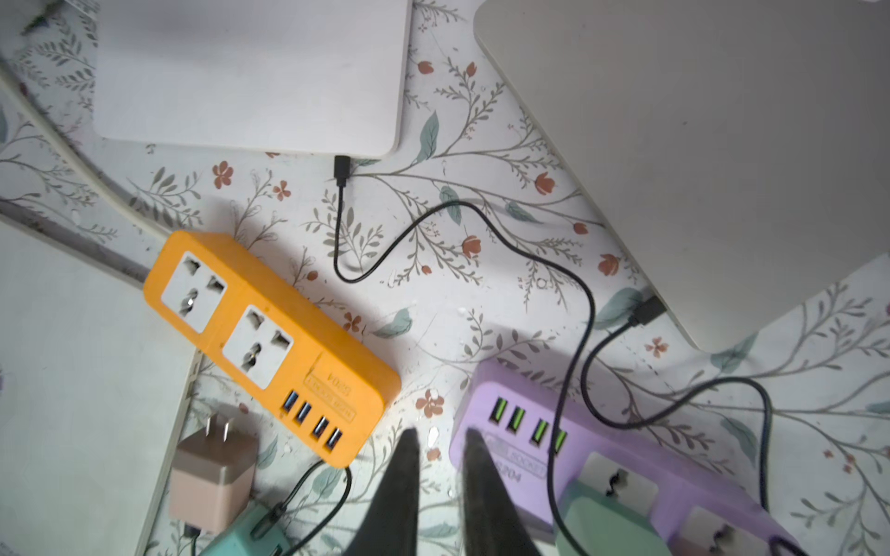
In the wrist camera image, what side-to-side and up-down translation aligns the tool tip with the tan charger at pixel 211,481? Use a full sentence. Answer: The gripper is lined up with the tan charger at pixel 211,481 once it moves 14 cm to the left and 10 cm down.
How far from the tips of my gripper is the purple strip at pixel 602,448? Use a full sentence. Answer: Measured at the fingertips, my distance to the purple strip at pixel 602,448 is 10 cm.
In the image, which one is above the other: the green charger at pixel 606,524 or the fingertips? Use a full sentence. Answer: The fingertips appear above the green charger at pixel 606,524 in the image.
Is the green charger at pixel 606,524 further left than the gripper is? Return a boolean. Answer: false
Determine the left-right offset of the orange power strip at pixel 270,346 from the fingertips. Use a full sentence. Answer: The left-right offset of the orange power strip at pixel 270,346 with respect to the end effector is 10 cm to the left.
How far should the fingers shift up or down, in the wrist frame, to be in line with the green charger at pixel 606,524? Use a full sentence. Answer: From the hand camera's perspective, the green charger at pixel 606,524 is offset from the gripper centerline by 6 cm down.
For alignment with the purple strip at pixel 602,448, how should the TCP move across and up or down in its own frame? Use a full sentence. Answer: In the gripper's own frame, pointing the fingers straight at the purple strip at pixel 602,448 calls for a shift of 8 cm to the right and 5 cm down.
